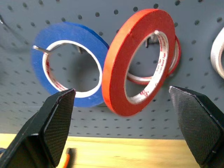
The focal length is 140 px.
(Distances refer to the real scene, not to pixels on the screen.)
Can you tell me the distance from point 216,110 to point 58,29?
0.486 ft

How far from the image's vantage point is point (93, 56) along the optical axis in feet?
0.491

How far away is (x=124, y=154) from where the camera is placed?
0.281m

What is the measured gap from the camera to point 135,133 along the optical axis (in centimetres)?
30.0

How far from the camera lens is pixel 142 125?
0.285 m

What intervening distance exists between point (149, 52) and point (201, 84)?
101 millimetres

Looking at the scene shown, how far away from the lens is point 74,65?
0.210 metres

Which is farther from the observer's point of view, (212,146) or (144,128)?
(144,128)

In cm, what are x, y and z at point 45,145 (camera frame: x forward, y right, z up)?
(6.0, -2.8, -2.7)

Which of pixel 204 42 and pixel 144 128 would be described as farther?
pixel 144 128

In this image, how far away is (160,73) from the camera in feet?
0.590

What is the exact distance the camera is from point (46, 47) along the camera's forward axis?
0.520 feet

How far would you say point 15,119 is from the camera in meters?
0.333

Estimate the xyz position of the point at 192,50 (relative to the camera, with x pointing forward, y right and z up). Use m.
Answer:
(0.180, 0.108, 0.044)

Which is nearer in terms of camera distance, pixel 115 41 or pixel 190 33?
pixel 115 41

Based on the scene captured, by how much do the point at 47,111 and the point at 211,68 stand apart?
0.216 meters

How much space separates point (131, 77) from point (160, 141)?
0.594ft
